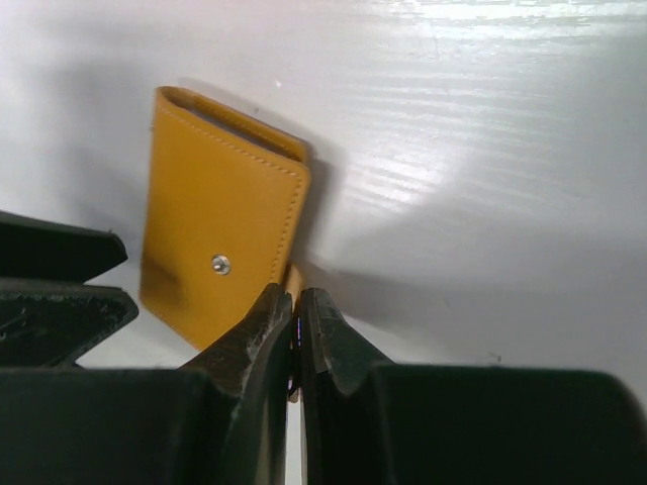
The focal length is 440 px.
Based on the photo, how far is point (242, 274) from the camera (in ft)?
0.56

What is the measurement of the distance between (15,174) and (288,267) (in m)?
0.23

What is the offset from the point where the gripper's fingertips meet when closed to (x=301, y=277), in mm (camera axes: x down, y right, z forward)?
(-4, 1, 22)

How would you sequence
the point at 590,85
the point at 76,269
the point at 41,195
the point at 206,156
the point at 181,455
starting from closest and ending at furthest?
the point at 181,455 < the point at 590,85 < the point at 206,156 < the point at 76,269 < the point at 41,195

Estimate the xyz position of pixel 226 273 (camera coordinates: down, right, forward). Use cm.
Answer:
(1.2, -3.9, 17.4)

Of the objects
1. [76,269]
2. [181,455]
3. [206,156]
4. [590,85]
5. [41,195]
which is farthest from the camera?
[41,195]

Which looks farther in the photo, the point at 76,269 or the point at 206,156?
the point at 76,269

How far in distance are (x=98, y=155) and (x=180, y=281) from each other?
0.09 m

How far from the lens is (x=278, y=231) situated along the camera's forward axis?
154mm

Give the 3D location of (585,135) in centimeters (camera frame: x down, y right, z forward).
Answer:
(-2.7, 6.7, 11.3)

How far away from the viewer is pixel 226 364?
0.08 meters

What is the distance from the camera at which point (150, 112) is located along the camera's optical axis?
0.631ft

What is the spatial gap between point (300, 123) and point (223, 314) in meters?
0.09

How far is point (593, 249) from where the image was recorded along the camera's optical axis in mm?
120

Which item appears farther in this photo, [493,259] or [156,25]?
[156,25]

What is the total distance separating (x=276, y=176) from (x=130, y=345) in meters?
0.18

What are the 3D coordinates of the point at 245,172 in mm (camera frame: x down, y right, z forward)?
(-25, -28, 152)

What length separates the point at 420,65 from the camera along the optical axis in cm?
12.8

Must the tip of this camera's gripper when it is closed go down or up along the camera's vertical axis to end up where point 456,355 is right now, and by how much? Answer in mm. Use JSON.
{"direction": "down", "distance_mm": 21}

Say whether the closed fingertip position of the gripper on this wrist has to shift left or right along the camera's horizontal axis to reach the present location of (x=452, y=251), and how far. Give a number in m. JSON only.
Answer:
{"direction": "right", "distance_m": 0.050}

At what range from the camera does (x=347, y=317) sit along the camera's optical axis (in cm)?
17.1

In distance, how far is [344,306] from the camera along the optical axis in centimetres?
17.1

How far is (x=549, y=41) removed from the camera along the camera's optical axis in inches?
4.34

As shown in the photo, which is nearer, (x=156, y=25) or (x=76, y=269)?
(x=156, y=25)

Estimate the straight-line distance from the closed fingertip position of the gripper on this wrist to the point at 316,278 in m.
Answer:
0.03

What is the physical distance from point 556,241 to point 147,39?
0.17 metres

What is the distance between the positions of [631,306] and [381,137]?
84 millimetres
